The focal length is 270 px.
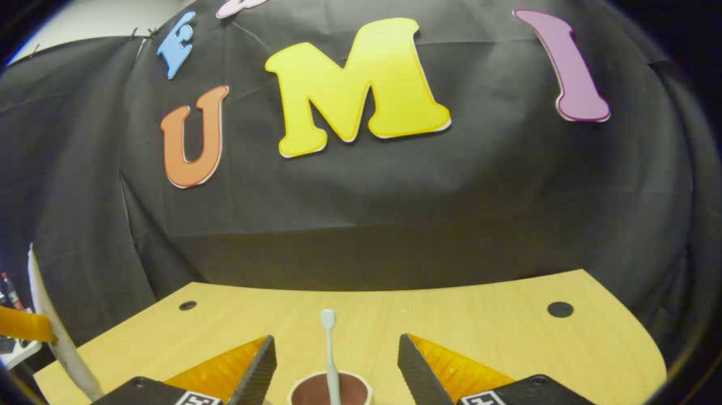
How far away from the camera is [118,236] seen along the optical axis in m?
0.62

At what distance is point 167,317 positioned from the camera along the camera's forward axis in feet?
1.50

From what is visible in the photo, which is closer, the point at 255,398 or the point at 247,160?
the point at 255,398

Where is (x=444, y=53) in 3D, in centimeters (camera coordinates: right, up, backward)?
(16.7, 33.1, -41.2)

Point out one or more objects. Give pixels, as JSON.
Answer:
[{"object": "tube", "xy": [53, 319]}, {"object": "toothbrush", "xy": [327, 359]}]

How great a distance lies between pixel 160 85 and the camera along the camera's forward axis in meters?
0.62

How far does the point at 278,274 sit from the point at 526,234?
0.57 metres

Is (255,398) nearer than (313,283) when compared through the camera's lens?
Yes

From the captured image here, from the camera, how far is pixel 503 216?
43.7 cm

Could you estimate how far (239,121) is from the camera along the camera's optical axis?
57.5cm

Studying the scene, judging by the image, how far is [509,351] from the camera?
0.27 meters

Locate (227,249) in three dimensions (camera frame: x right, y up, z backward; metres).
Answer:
(-0.353, -0.135, -0.619)

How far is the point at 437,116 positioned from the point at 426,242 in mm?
268

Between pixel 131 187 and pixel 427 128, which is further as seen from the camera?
pixel 131 187

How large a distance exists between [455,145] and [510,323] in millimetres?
355

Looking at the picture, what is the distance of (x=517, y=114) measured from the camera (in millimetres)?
382

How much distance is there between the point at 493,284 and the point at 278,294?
0.49 m

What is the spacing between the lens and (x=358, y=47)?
0.46 meters
